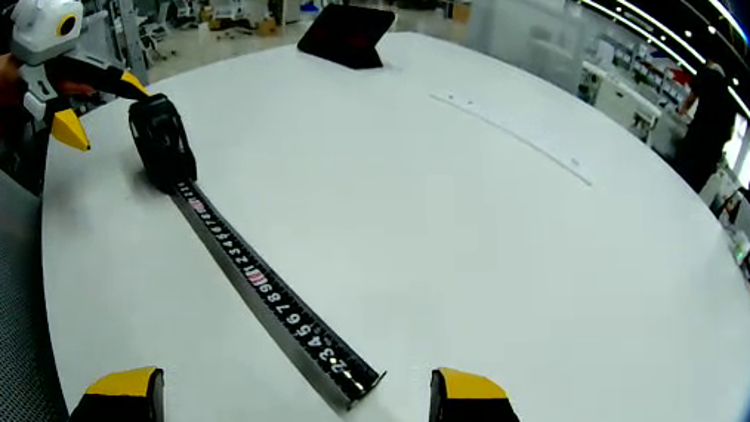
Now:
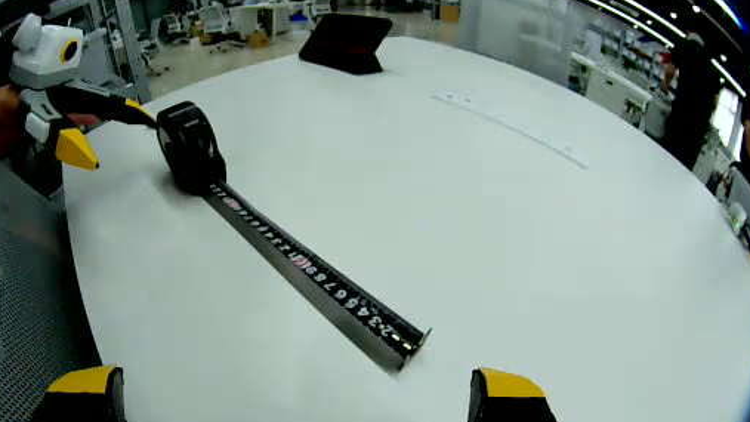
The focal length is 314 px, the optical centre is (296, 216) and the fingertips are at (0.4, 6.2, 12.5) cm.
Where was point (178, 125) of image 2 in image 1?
[147, 119]
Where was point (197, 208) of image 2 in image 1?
[163, 206]
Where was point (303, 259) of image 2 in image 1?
[260, 275]
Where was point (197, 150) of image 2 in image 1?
[164, 146]
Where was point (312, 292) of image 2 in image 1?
[264, 313]
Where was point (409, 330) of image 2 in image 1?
[363, 369]
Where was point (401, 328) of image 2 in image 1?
[354, 365]
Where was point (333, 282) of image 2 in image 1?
[287, 304]
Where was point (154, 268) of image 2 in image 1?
[113, 269]
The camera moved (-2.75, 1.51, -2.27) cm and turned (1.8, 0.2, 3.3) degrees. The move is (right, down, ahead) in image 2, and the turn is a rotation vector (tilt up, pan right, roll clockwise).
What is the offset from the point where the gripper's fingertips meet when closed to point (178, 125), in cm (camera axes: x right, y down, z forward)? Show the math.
Same point in image 1: (147, 119)
Lens distortion: too large to triangulate
Estimated depth ≈ 28.1 cm
Right of the camera ≈ -11.5 cm
Down from the camera ≈ -8.9 cm
Offset = (right, down, depth) - fingertips = (-11.5, -8.9, 28.1) - (0.4, 6.2, 12.5) = (-11.9, -15.1, 15.6) cm
Between the fingers? no
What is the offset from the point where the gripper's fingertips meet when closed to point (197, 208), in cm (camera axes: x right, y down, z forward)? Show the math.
Same point in image 1: (163, 206)
Lens distortion: too large to triangulate
Estimated depth ≈ 28.8 cm
Right of the camera ≈ -9.4 cm
Down from the camera ≈ -0.8 cm
Offset = (right, down, depth) - fingertips = (-9.4, -0.8, 28.8) - (0.4, 6.2, 12.5) = (-9.8, -7.0, 16.3) cm
Between the fingers? no
